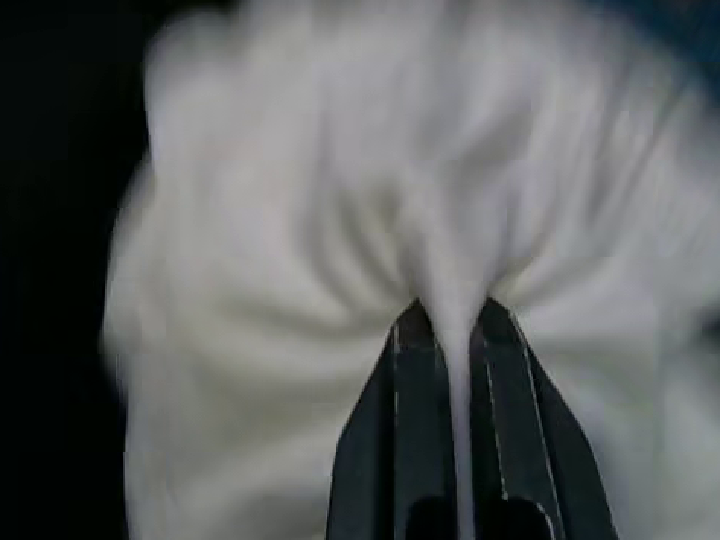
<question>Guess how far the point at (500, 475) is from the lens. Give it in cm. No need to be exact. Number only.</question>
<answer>7</answer>
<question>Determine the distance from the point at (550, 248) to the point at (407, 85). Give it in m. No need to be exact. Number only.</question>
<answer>0.05</answer>
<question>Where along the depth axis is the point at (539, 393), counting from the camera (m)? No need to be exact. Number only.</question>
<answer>0.09</answer>
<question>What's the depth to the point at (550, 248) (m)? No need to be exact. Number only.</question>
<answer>0.12</answer>
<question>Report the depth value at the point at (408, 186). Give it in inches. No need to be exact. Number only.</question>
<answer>5</answer>
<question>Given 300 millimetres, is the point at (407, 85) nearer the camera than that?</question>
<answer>yes</answer>
